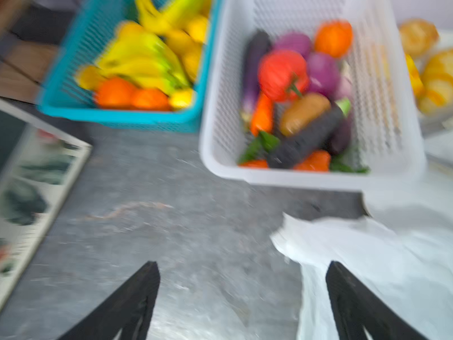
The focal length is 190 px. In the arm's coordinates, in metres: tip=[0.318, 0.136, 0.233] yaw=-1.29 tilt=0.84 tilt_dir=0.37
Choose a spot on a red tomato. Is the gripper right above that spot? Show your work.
Red tomato: at (282, 74)
Where the gripper would land: (253, 251)
Gap right in the image ≈ 0.054 m
Gap up in the image ≈ 0.229 m
Image right, in the arm's axes = (cos(yaw), sin(yaw)) = (cos(-1.29), sin(-1.29)) = (0.277, -0.961)
Image up, in the arm's axes = (-sin(yaw), cos(yaw)) = (0.961, 0.277)
Move = gap right × image right + gap up × image up = 0.054 × (0.277, -0.961) + 0.229 × (0.961, 0.277) = (0.235, 0.012) m
New position = tip + move = (0.318, 0.136) + (0.235, 0.012) = (0.553, 0.148) m
Length of the move = √(0.235² + 0.012²) = 0.235 m
Lined up (within 0.02 m)? 0.235 ≥ 0.02, so no
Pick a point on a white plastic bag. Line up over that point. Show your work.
White plastic bag: at (408, 265)
Where the gripper would land: (253, 251)
Gap right in the image ≈ 0.190 m
Gap up in the image ≈ -0.014 m
Image right, in the arm's axes = (cos(yaw), sin(yaw)) = (cos(-1.29), sin(-1.29)) = (0.277, -0.961)
Image up, in the arm's axes = (-sin(yaw), cos(yaw)) = (0.961, 0.277)
Move = gap right × image right + gap up × image up = 0.190 × (0.277, -0.961) + (-0.014) × (0.961, 0.277) = (0.039, -0.186) m
New position = tip + move = (0.318, 0.136) + (0.039, -0.186) = (0.357, -0.050) m
Length of the move = √(0.039² + (-0.186)²) = 0.190 m
Lined up already (within 0.02 m)? 0.190 ≥ 0.02, so no
